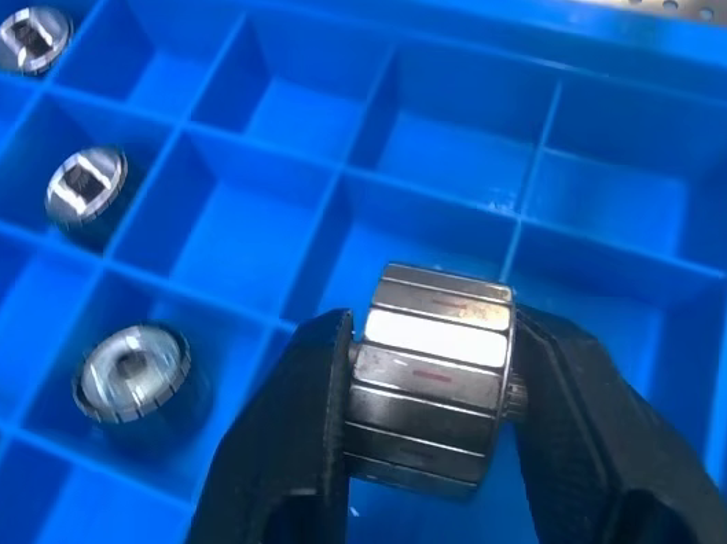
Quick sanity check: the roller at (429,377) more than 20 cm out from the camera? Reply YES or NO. NO
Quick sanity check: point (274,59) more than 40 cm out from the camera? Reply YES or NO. NO
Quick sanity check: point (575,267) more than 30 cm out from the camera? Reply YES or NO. NO
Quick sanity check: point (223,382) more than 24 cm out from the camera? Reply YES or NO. NO
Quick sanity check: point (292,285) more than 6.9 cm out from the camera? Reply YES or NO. YES
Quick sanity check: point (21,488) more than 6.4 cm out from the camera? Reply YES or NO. YES
